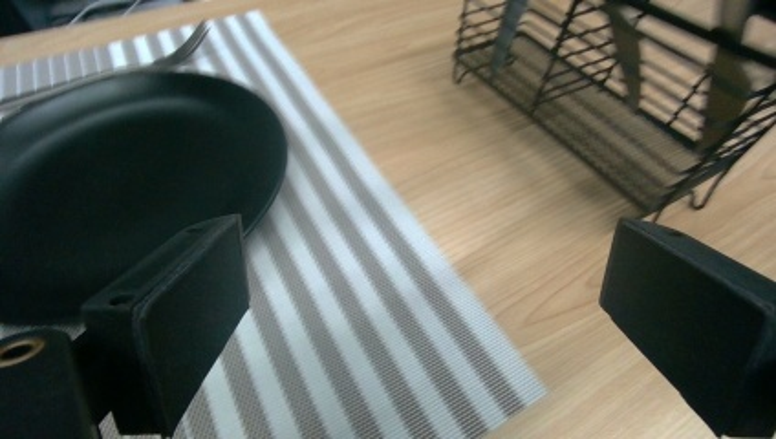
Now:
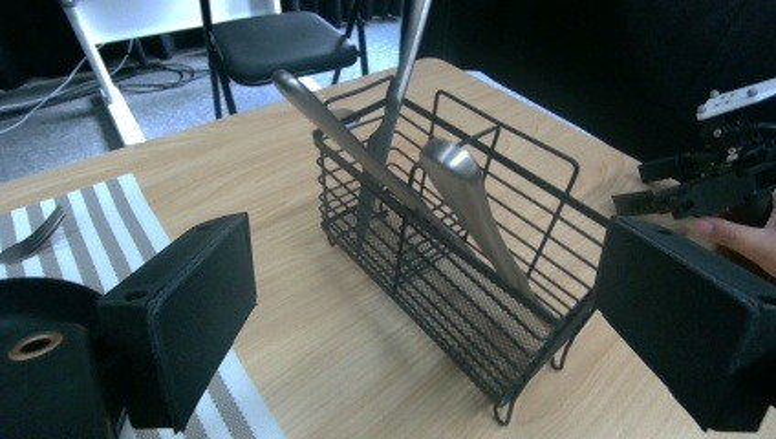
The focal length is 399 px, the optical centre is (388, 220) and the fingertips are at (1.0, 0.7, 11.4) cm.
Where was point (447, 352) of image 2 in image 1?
[597, 170]
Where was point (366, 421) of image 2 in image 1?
[496, 224]
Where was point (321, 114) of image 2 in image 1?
out of view
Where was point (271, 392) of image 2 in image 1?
[404, 190]
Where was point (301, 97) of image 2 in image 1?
out of view
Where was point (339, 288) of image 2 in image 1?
[465, 118]
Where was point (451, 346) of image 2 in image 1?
[600, 167]
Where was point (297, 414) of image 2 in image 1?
[431, 209]
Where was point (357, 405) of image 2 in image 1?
[490, 209]
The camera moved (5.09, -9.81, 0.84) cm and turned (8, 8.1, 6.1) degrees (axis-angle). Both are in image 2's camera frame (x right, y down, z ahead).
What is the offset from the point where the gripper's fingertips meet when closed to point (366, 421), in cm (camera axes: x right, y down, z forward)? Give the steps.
Same point in image 1: (496, 224)
Lens distortion: small
Without the rotation = (496, 224) rotated by (-8, -8.1, -6.1) degrees = (441, 271)
Disparity in y = 271 - 421 = -150 px
Pixels from centre = 271 - 220 = 51 px
Depth = (focal length * move down - pixels from centre * move ahead) / disparity = (399 * (-9.81) - 51 * 0.84) / (-150) = (-3914.19 - 42.84) / (-150) = -3957.03 / (-150) = 26.4 cm
Right of the camera ≈ -1.4 cm
Down from the camera ≈ 13.5 cm
Offset = (right, down, depth) - fingertips = (-1.4, 13.5, 26.4) - (1.0, 0.7, 11.4) = (-2.4, 12.8, 15.0) cm
If I closed now, would that point be between the fingertips? no
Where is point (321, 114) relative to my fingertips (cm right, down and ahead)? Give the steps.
Same point in image 1: out of view, so can't triangulate
Depth ≈ 15.4 cm
Right of the camera = (x - centre x) * depth / focal length = (321 - 388) * 15.4 / 399 = -2.6 cm
Down from the camera = (y - centre y) * depth / focal length = (114 - 220) * 15.4 / 399 = -4.1 cm
Offset = (right, down, depth) - fingertips = (-2.6, -4.1, 15.4) - (1.0, 0.7, 11.4) = (-3.6, -4.8, 4.0) cm
If I closed now, would that point be between the fingertips? no
